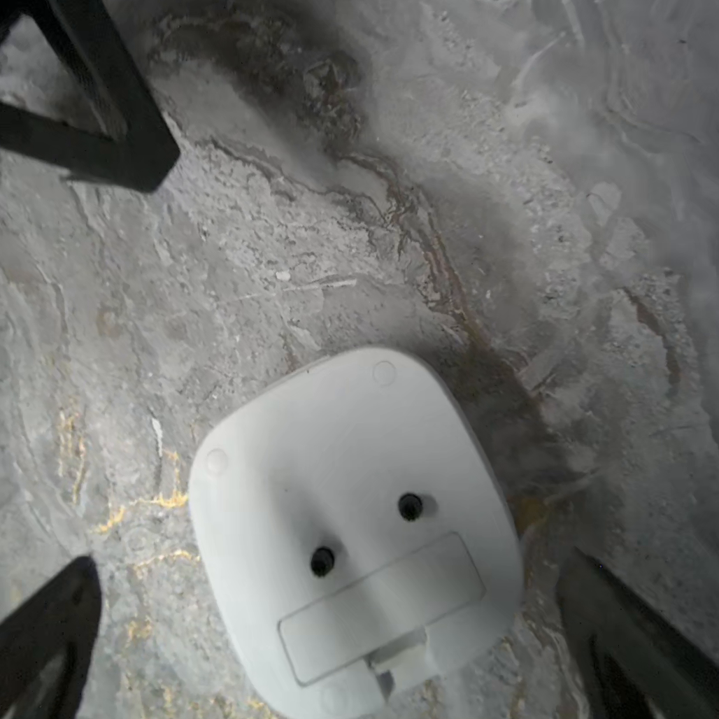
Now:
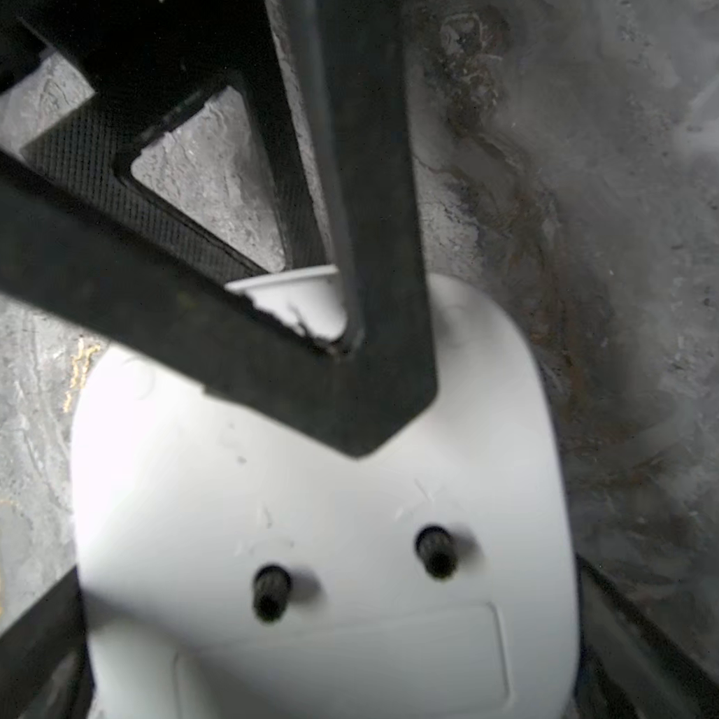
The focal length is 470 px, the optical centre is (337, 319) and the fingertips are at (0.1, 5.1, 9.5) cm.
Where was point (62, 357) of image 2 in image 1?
[49, 431]
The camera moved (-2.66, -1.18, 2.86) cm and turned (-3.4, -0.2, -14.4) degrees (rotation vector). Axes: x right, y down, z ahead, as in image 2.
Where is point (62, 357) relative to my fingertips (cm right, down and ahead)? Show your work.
In image 1: (49, 431)
Lens distortion: small, but non-square pixels can throw off triangulation
Estimated depth ≈ 16.9 cm
Right of the camera = (x - centre x) · depth / focal length = (62 - 337) · 16.9 / 470 = -9.9 cm
Down from the camera = (y - centre y) · depth / focal length = (357 - 319) · 16.9 / 470 = 1.4 cm
From the fingertips = (right, down, depth) - fingertips = (-9.9, 1.4, 16.9) - (0.1, 5.1, 9.5) = (-10.0, -3.7, 7.4) cm
Between the fingers? no
